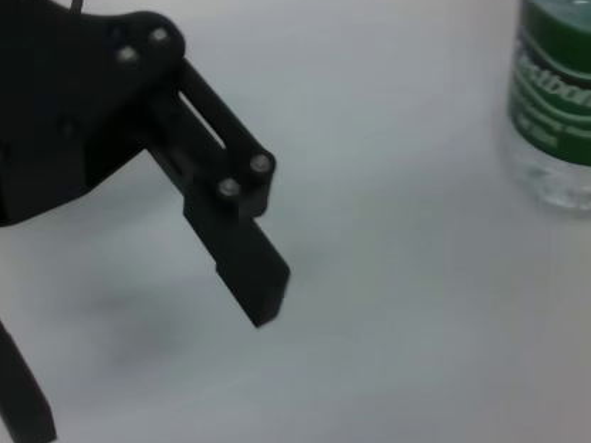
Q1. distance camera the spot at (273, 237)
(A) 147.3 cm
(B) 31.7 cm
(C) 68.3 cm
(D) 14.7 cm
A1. (B) 31.7 cm

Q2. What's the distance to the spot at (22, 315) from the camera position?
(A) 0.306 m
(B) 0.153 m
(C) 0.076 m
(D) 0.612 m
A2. (A) 0.306 m

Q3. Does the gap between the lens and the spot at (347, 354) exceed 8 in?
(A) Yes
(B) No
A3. (A) Yes

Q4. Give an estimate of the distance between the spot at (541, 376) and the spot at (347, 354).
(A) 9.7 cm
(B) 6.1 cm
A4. (B) 6.1 cm

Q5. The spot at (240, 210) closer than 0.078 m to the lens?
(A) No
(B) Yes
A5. (A) No

